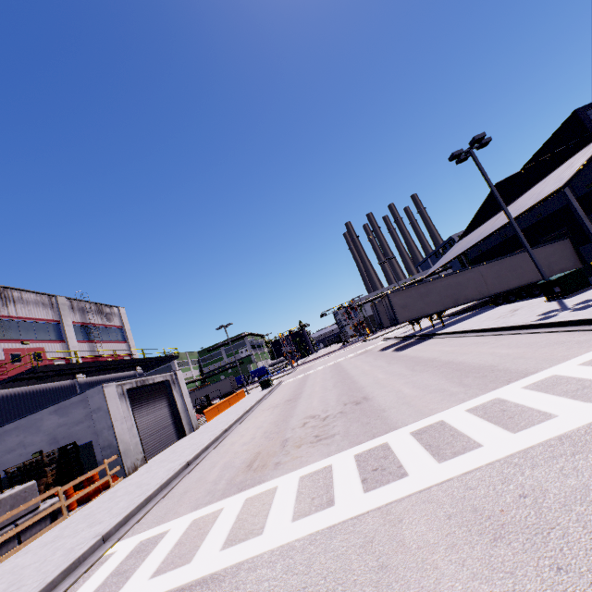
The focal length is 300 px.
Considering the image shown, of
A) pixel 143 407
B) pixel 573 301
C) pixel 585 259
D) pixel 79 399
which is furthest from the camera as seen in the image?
pixel 585 259

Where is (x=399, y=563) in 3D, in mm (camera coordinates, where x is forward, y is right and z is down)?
(3475, 1211, 3143)

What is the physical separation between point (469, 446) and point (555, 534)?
7.79 feet

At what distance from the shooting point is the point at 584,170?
2108 cm

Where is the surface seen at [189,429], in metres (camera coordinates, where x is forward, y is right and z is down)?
(22.53, -8.13, 10.17)

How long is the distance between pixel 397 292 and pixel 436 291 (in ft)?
10.3

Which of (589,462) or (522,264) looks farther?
(522,264)

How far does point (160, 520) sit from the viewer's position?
800 centimetres

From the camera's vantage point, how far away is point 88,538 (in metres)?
8.03

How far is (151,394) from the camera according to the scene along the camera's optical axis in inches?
801

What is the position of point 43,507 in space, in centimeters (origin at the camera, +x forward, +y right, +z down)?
(1105, -941, 789)

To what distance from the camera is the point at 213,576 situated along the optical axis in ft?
15.3

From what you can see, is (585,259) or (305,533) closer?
(305,533)

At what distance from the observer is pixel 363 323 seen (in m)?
62.7

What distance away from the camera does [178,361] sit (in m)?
78.4

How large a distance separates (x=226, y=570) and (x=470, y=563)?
3.67 meters

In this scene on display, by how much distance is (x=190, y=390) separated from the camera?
7388cm

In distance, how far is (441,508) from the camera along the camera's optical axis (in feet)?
13.4

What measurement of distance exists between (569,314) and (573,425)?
858 cm

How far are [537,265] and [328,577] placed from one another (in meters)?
18.8

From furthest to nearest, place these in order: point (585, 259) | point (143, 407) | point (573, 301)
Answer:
point (585, 259) → point (143, 407) → point (573, 301)

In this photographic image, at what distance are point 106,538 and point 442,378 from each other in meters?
11.1

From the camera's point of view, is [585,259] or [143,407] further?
[585,259]
